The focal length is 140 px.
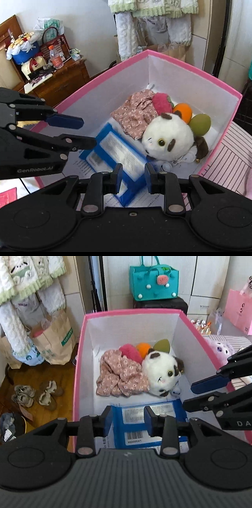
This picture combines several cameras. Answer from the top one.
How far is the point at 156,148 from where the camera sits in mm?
202

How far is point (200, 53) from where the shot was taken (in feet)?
3.06

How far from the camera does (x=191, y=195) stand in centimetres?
7.3

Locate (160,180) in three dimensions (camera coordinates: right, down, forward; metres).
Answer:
(0.025, 0.039, 0.098)

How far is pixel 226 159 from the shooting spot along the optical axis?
0.726ft

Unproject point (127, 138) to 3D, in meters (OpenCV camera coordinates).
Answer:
(0.002, 0.025, 0.276)

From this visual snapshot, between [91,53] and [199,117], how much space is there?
4.256ft

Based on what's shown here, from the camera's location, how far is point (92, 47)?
1202 millimetres

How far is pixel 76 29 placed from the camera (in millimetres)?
994

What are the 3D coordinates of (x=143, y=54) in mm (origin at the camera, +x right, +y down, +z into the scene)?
(35, -145, 267)

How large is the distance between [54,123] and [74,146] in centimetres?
5.2

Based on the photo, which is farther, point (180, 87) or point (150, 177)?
point (180, 87)

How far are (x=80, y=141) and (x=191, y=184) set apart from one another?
0.401 feet

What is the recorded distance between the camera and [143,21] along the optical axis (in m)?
1.07

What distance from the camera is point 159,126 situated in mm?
204

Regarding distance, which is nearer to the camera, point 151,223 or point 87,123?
point 151,223

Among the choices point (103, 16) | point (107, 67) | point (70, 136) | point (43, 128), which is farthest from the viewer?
point (107, 67)

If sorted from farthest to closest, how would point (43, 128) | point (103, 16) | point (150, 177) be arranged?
1. point (103, 16)
2. point (43, 128)
3. point (150, 177)

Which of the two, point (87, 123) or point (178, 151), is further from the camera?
point (87, 123)

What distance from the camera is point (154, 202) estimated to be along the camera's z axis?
19.9 cm

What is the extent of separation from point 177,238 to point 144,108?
0.719ft

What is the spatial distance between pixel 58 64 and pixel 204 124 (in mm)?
935

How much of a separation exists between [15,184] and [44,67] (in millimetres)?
765
